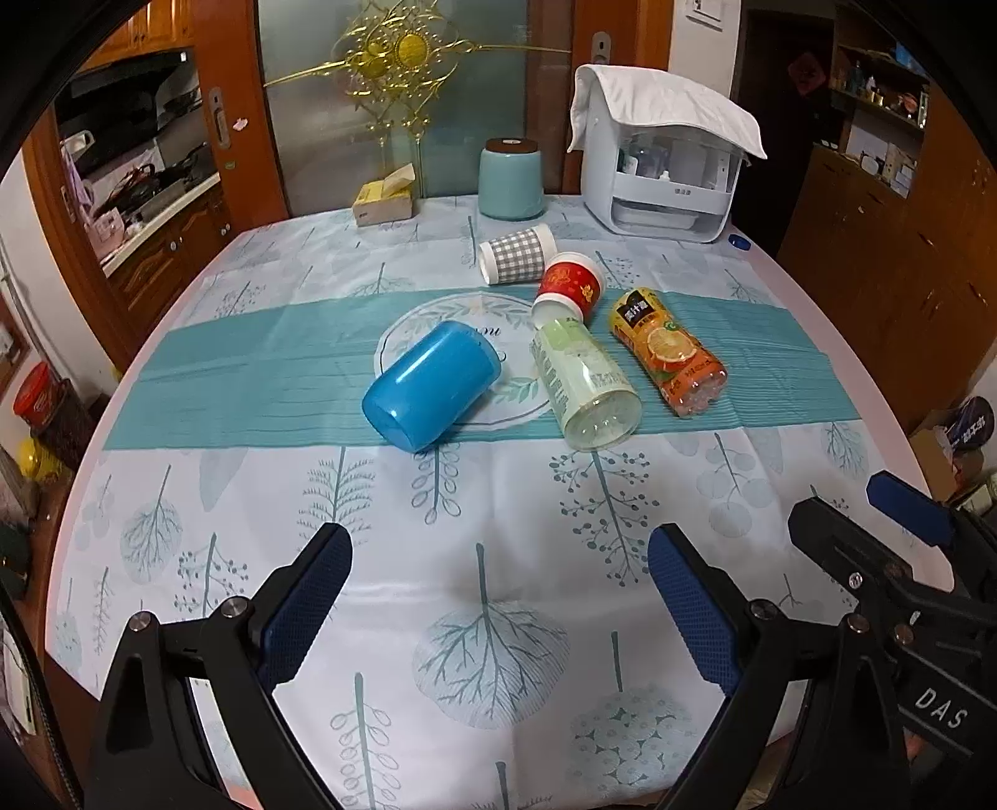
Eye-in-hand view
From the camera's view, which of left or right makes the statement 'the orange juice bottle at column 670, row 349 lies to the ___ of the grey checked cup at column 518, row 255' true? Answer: right
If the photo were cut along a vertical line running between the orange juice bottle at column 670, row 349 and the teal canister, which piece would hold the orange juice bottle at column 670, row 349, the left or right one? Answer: right
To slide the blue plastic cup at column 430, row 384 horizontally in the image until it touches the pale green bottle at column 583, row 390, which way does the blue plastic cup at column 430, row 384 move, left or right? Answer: right
